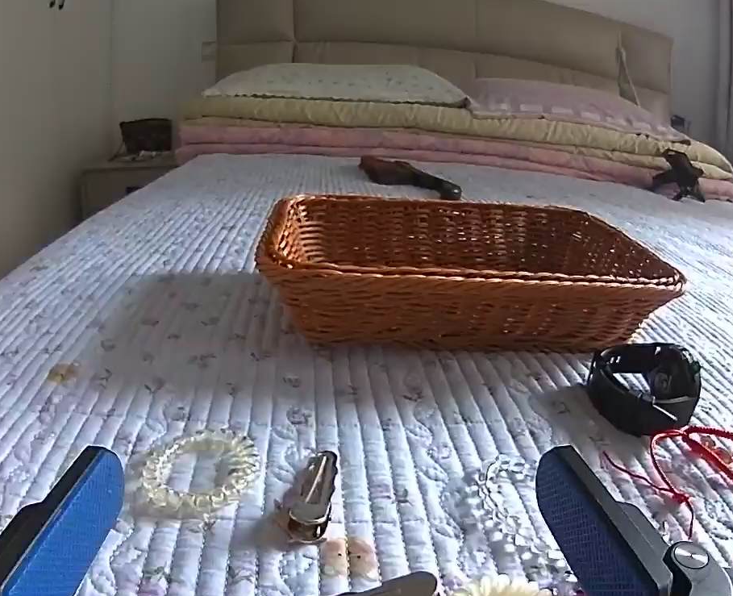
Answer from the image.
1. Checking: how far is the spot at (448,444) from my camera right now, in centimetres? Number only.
23.5
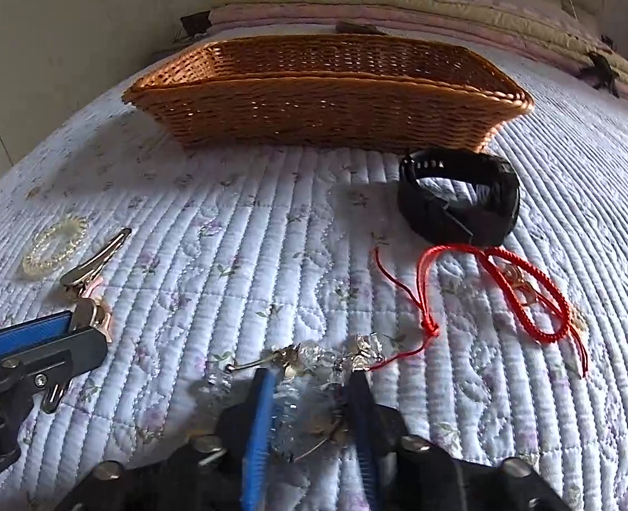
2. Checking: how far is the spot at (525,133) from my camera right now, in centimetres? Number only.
28.6
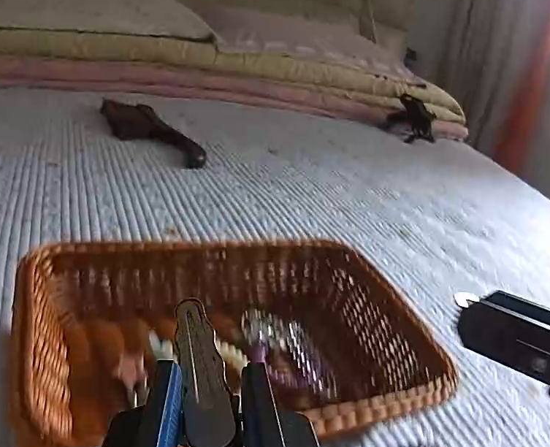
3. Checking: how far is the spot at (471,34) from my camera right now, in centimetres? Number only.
206.4
